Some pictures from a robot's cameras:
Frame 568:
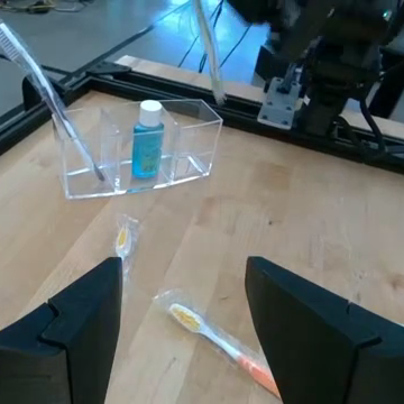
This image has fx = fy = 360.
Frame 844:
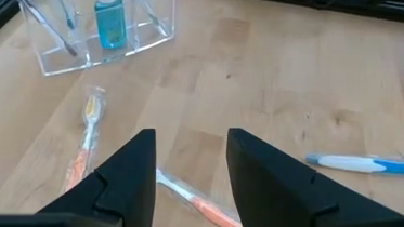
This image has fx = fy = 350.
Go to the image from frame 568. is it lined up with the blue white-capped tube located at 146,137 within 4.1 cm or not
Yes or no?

yes

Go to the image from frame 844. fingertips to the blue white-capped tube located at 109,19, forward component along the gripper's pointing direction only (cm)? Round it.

~33 cm

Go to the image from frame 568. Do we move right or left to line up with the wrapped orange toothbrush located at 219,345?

right

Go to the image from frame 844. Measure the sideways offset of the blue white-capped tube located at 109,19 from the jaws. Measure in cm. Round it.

7 cm to the left

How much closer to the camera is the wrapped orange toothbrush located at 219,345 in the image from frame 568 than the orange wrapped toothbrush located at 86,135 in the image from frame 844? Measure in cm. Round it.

8 cm

